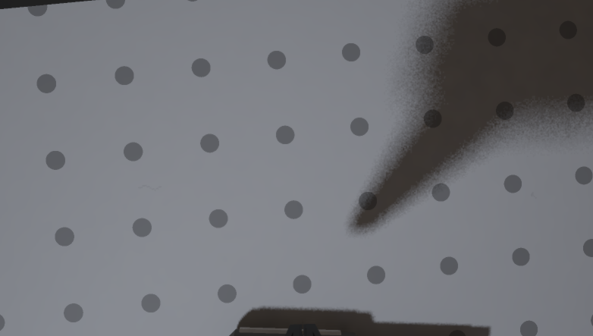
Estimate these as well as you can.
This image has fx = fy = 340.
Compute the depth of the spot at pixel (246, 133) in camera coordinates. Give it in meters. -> about 0.167 metres
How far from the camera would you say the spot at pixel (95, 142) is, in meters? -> about 0.165 metres
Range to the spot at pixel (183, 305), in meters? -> about 0.166 metres
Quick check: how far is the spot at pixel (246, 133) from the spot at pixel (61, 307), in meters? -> about 0.123 metres
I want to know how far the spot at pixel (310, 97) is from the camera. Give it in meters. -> about 0.168 metres
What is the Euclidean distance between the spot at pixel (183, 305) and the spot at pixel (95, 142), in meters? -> about 0.090 metres
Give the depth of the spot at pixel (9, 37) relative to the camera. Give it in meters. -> about 0.164 metres
